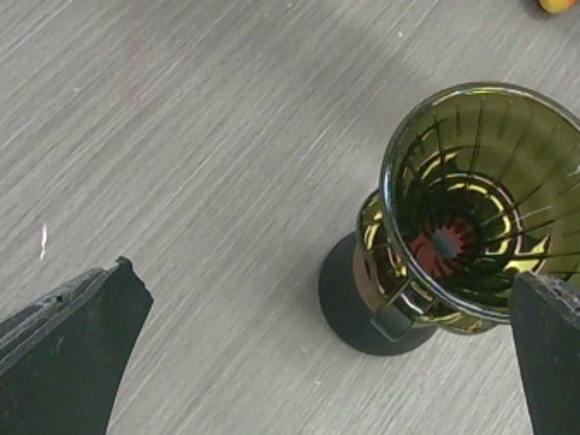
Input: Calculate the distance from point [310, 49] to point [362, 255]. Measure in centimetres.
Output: roughly 26.6 cm
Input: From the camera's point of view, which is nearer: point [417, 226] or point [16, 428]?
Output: point [16, 428]
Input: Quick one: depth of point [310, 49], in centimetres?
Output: roughly 52.1 cm
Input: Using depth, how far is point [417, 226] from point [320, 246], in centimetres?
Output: roughly 14.7 cm
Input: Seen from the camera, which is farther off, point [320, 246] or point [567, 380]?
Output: point [320, 246]
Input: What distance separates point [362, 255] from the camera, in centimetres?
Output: roughly 30.0 cm
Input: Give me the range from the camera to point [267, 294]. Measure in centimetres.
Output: roughly 46.1 cm
